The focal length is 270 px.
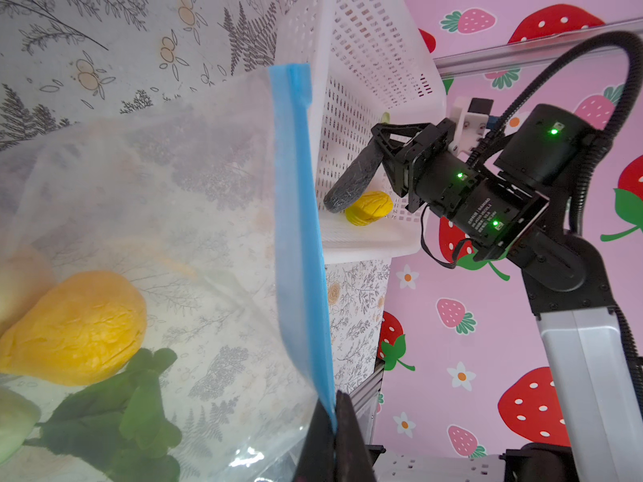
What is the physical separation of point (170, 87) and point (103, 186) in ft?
0.304

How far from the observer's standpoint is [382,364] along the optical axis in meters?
0.740

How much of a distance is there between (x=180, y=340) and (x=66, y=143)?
0.176 metres

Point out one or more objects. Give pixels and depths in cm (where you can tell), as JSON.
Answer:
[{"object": "dark toy vegetable", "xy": [353, 188], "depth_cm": 35.1}, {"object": "blue zipper", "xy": [299, 208]}]

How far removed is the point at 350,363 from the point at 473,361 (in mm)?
298

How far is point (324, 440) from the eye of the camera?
69mm

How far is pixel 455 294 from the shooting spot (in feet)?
2.095

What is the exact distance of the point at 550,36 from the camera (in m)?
0.516

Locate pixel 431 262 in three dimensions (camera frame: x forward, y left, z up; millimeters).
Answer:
(678, -282, -54)

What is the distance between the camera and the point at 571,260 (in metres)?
0.222

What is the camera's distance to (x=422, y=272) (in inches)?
27.17

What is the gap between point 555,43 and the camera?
514 mm

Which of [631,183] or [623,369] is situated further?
[631,183]

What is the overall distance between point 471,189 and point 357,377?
49.6 cm

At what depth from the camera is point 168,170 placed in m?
0.245

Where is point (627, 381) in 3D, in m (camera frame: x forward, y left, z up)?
(0.217, -0.268, -0.115)

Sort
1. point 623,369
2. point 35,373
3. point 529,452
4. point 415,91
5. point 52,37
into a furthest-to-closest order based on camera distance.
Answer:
1. point 415,91
2. point 529,452
3. point 623,369
4. point 52,37
5. point 35,373

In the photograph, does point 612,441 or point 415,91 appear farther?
point 415,91
